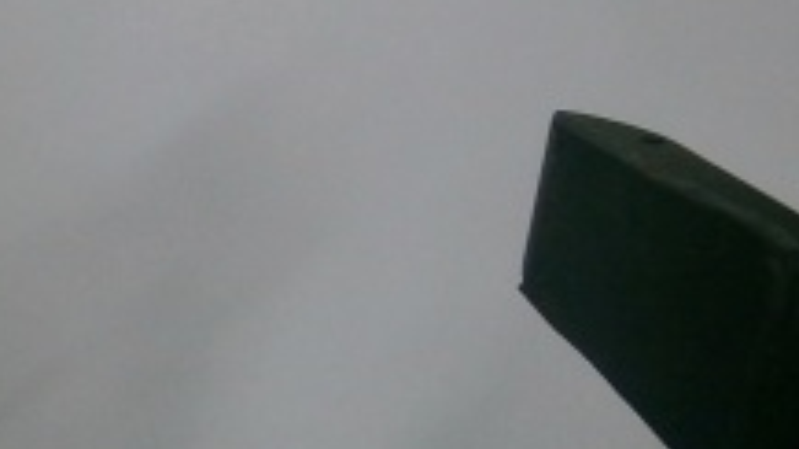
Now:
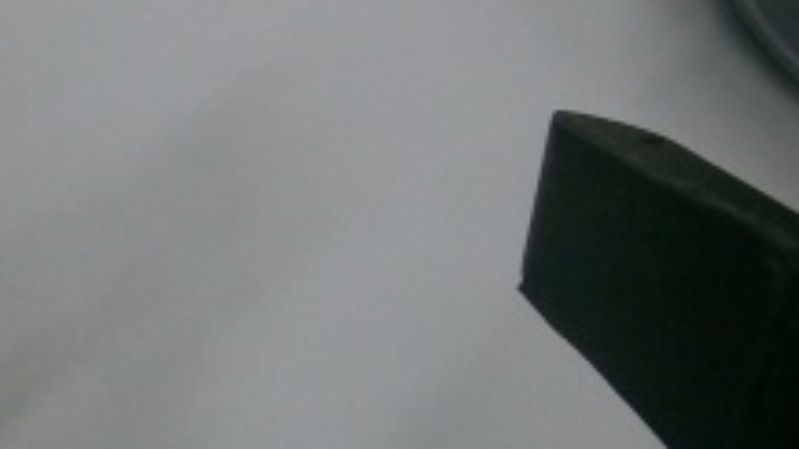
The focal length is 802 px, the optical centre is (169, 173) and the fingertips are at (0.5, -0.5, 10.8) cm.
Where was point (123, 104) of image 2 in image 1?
[130, 120]
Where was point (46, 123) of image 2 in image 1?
[53, 135]
